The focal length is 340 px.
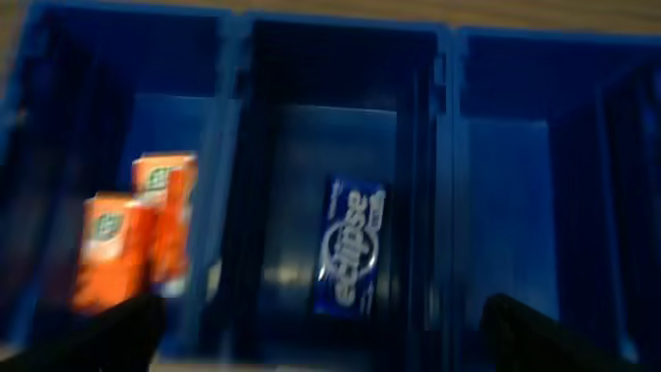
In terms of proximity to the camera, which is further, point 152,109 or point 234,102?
point 152,109

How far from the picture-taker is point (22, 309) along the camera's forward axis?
157mm

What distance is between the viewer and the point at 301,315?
0.199 m

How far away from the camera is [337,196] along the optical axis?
195mm

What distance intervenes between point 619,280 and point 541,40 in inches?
4.73

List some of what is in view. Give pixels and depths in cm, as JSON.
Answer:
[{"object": "blue candy pack", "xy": [351, 245], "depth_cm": 18.6}]

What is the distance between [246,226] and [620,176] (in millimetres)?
186

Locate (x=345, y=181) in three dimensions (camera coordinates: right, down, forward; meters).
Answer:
(0.010, -0.005, 0.198)

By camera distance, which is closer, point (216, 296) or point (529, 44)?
point (216, 296)

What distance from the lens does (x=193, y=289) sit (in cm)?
12.9

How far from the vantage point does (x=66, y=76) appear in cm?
16.9

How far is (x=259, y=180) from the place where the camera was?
0.615ft

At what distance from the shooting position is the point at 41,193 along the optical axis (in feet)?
0.524

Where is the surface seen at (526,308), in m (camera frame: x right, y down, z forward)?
(0.049, 0.030, 0.084)

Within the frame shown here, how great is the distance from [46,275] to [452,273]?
0.191 meters

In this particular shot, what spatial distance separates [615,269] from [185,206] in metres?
0.221

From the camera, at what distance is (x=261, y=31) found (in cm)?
16.3

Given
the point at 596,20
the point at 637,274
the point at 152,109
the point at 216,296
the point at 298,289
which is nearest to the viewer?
the point at 216,296
